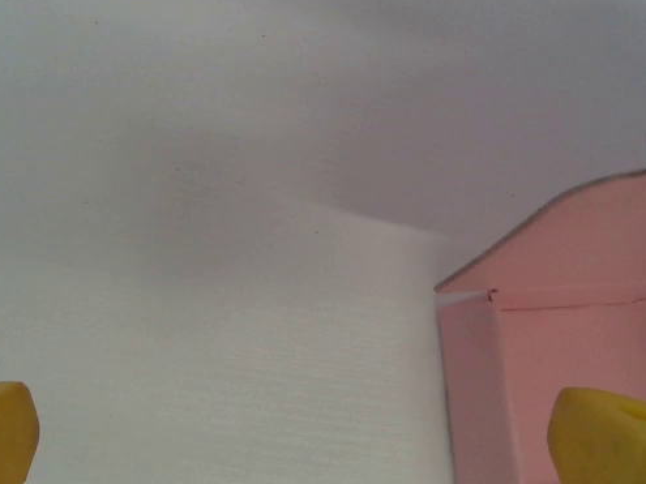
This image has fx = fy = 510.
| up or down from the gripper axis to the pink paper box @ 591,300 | down |
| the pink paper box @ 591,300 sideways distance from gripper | right: 0.133 m |
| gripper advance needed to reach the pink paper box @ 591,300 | 0.128 m |
